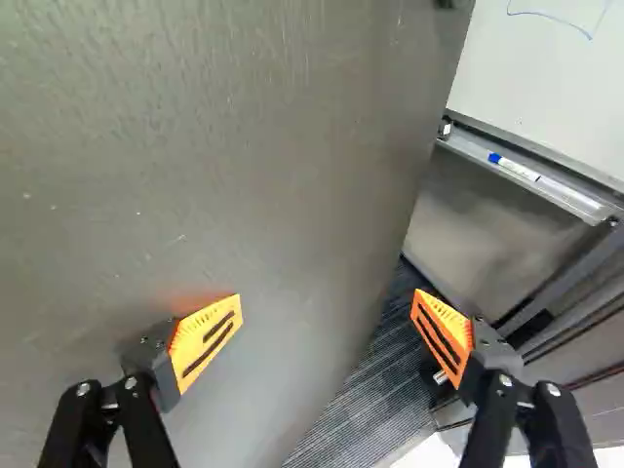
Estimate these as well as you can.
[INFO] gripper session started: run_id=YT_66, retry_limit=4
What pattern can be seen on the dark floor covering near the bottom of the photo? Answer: The dark floor covering has a pattern of thin lines.
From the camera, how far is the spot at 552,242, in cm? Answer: about 64.5 cm
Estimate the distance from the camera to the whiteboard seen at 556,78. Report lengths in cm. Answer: about 42.7 cm
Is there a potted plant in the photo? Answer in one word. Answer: No
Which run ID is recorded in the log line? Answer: The run ID recorded in the log line is YT_66.
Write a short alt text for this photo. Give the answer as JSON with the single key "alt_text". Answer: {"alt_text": "Two orange gripper fingers in front of a plain grey surface, with a whiteboard and a marker on its tray to the right."}
